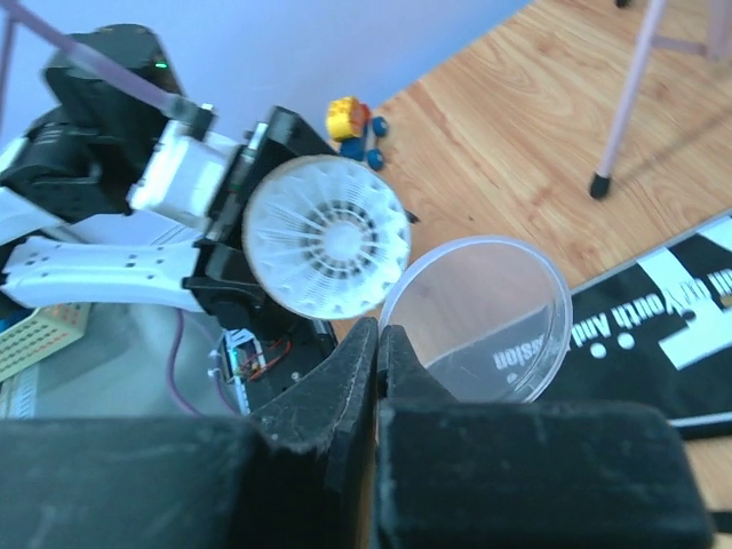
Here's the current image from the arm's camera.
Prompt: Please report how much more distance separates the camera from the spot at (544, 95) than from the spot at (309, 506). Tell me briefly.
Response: The spot at (544, 95) sits deeper in the scene than the spot at (309, 506), by 55.4 centimetres.

